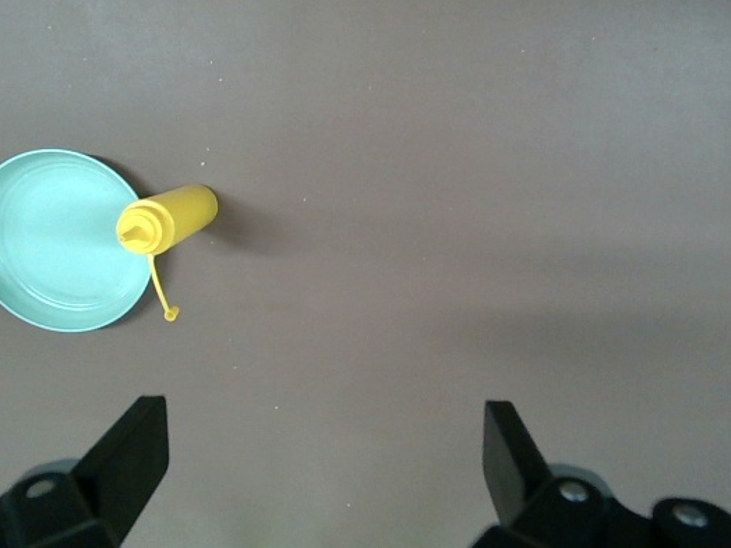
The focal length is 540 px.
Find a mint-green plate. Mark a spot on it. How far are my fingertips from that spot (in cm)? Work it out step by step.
Where the fingertips would meet: at (330, 412), depth ≈ 16.4 cm
Mint-green plate: at (50, 261), depth ≈ 59.1 cm
Forward = object depth - fingertip depth = 59.1 - 16.4 = 42.7 cm
Right of the fingertips ≈ -33.7 cm
Down from the fingertips ≈ -0.9 cm
Distance = √(forward² + right² + down²) = √(42.7² + (-33.7)² + (-0.9)²) = 54.4 cm
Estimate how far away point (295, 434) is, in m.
0.629
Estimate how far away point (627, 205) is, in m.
0.575
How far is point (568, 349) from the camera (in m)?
0.604
